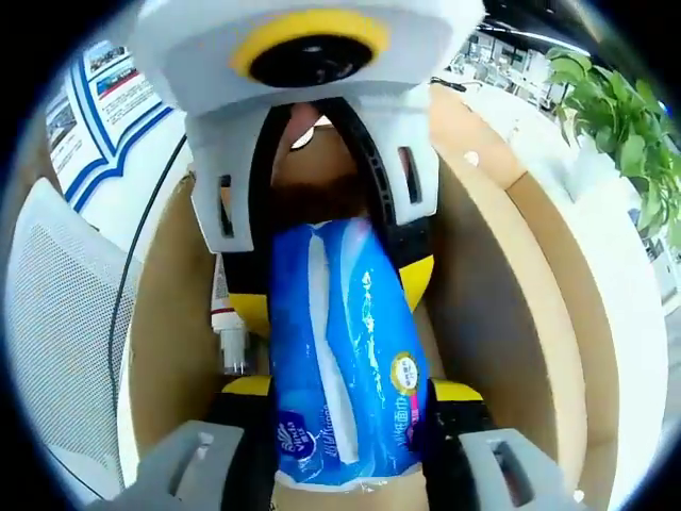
1. How much distance separates the camera from the white tube at pixel [226, 331]? Use millimeters.
That's 120 mm.
2. Work out whether the spot at [203, 183] or the spot at [310, 269] is the more distant one.
The spot at [310, 269] is more distant.
3. Report the depth value at the box wall at pixel [490, 277]. Use millimeters.
Looks like 83 mm.
4. Range to the spot at [320, 399]? Use millimeters.
About 74 mm.
